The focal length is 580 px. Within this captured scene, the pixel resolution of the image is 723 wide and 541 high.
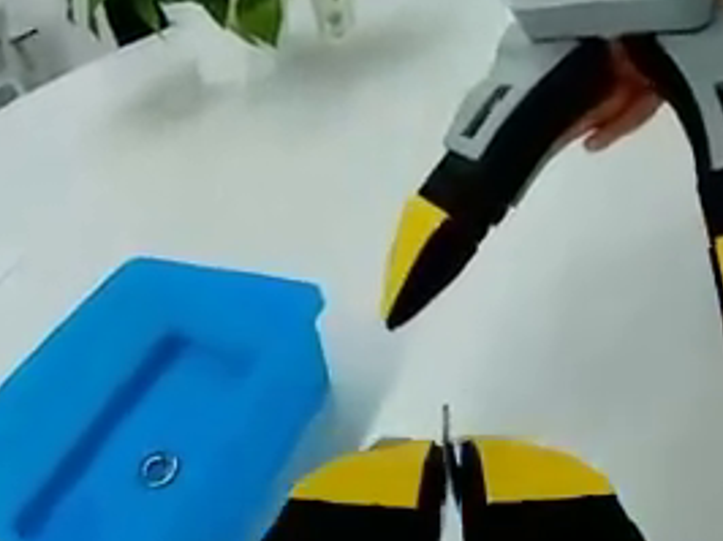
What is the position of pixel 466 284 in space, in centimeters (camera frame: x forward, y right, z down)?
(31.9, 5.8, 0.8)

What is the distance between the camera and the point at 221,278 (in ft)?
0.895

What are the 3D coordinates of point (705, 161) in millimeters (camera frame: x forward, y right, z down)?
(152, 105, -31)

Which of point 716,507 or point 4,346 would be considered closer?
point 716,507

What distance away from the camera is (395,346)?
287 millimetres

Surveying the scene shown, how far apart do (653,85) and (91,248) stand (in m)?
0.402

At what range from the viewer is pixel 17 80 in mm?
2423

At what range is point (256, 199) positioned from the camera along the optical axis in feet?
1.447

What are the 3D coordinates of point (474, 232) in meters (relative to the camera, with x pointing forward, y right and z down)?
(0.210, 0.042, -0.014)

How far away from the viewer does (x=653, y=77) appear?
0.598 feet

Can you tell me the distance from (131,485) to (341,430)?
10.0 cm

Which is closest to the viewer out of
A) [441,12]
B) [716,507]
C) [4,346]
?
[716,507]

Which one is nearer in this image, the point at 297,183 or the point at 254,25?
the point at 297,183

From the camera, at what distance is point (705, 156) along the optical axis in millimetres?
152

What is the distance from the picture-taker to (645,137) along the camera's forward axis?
42.8cm

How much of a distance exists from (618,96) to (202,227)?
12.19 inches

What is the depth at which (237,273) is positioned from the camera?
0.271 m

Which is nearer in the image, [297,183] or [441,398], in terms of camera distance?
[441,398]

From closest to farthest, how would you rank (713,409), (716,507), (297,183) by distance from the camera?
(716,507)
(713,409)
(297,183)

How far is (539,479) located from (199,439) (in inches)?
7.77

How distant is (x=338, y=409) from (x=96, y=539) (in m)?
0.128

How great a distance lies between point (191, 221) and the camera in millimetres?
428

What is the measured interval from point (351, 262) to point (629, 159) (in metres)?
0.231
